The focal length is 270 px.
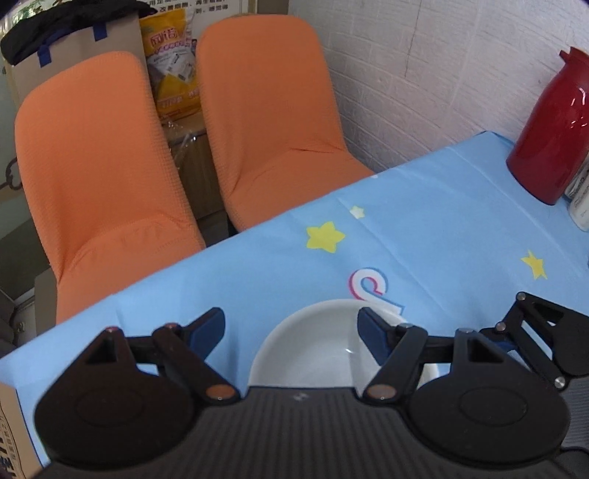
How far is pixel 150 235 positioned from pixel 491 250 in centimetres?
62.9

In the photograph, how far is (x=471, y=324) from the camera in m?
0.21

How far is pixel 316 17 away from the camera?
0.73 m

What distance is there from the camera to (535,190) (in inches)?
13.79

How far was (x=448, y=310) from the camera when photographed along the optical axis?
0.22 meters

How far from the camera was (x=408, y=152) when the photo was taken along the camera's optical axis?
0.74 meters

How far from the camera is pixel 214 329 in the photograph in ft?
0.39

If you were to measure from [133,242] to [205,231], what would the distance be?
0.45 m

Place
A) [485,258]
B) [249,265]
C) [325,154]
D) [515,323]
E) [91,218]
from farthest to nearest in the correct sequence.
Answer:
[325,154] → [91,218] → [485,258] → [249,265] → [515,323]

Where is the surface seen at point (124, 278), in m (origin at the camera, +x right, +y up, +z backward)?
(-0.372, -0.070, -0.480)

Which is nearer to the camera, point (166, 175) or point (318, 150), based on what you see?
point (166, 175)

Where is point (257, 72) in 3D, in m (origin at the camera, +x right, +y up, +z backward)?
(-0.110, 0.413, -0.557)

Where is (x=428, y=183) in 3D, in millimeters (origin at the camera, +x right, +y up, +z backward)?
(167, 81, -331)

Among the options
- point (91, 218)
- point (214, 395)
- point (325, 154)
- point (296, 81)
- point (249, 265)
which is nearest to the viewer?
point (214, 395)

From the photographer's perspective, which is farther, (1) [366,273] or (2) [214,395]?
(1) [366,273]

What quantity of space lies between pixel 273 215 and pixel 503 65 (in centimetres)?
64.2

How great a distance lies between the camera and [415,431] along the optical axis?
0.150ft

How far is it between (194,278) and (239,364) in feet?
0.28

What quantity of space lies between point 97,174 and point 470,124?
0.85 m

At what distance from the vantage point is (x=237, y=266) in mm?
237

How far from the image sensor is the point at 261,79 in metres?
0.57

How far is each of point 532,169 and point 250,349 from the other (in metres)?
0.51

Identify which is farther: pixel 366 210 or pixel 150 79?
pixel 150 79
